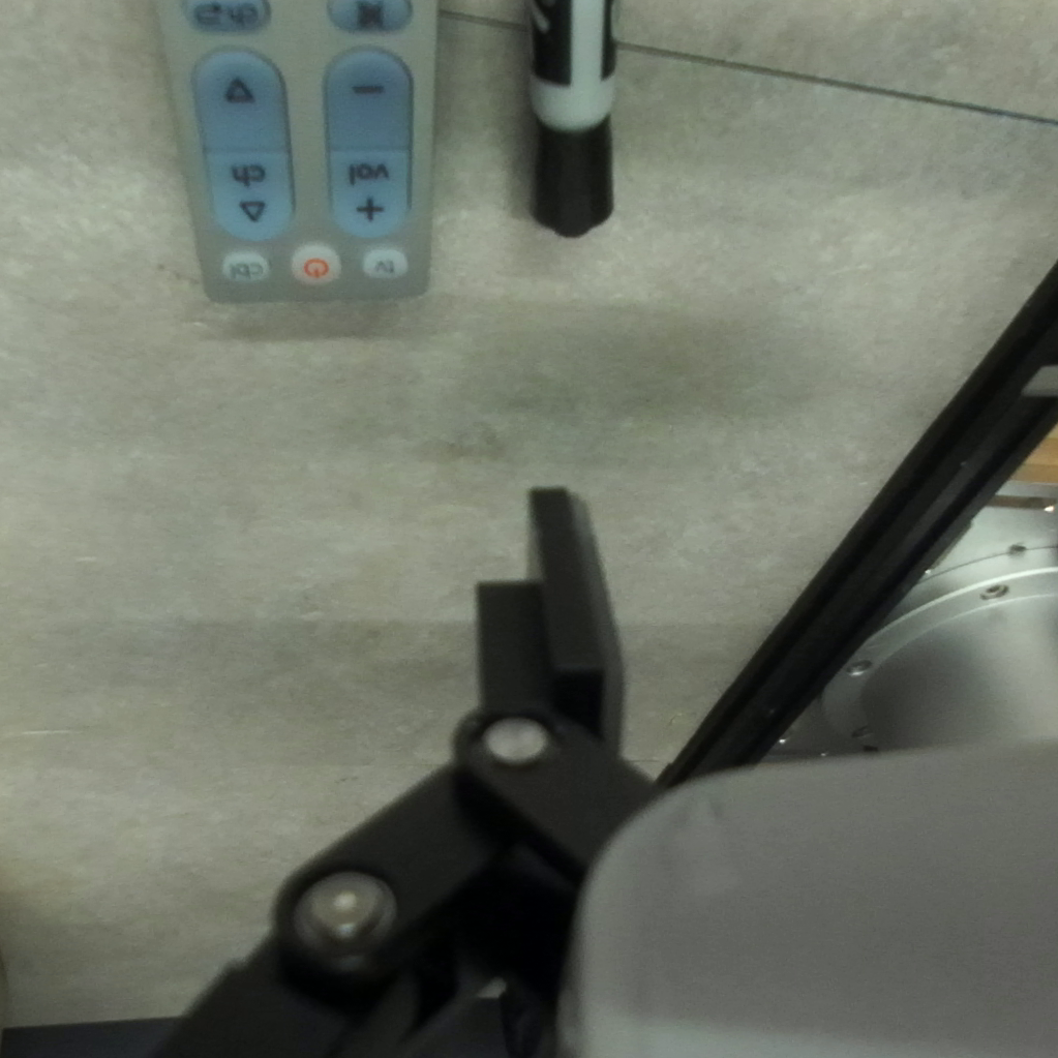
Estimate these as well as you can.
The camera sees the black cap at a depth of twenty-two centimetres.
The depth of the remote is nineteen centimetres.
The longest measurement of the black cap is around two centimetres.
